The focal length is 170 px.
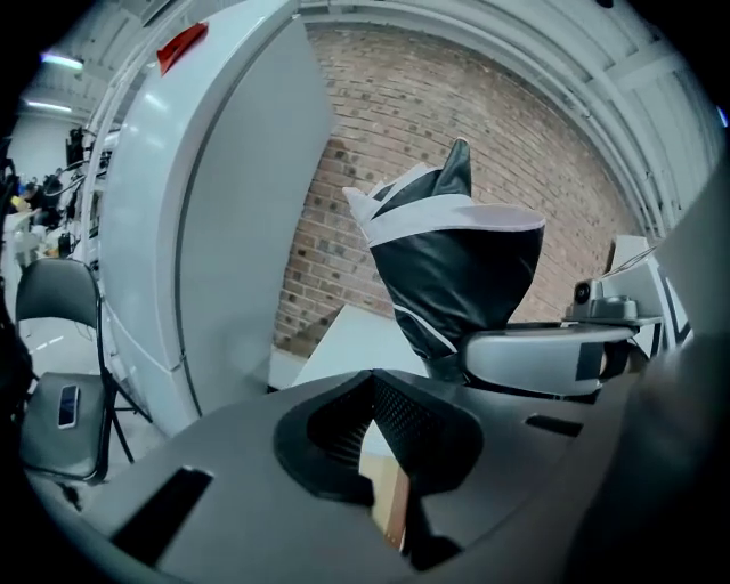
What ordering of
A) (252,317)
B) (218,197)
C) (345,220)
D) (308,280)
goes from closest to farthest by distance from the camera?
(218,197), (252,317), (345,220), (308,280)

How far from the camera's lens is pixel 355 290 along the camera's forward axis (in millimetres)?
787

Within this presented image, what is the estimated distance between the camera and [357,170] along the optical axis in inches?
26.17

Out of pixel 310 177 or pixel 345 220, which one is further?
pixel 345 220

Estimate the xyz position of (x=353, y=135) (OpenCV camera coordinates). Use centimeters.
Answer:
(-6.0, -68.6, 62.4)

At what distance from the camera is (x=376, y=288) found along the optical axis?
2.558ft

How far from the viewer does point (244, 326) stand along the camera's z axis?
51.9 centimetres

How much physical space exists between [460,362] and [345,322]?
550 mm

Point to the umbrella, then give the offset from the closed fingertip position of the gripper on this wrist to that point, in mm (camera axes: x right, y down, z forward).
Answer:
(456,268), offset (49, -66, -8)

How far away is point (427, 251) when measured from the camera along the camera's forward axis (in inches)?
4.04

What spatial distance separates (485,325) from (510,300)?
0.025 m

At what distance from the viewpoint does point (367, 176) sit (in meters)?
0.669

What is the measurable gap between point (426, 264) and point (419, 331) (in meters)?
0.045

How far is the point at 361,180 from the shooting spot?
0.675m

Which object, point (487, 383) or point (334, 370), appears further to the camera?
point (334, 370)

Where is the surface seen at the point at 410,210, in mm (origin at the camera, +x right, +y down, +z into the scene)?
(28, -49, 103)

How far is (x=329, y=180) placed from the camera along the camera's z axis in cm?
68.0

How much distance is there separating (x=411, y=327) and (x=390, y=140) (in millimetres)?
852
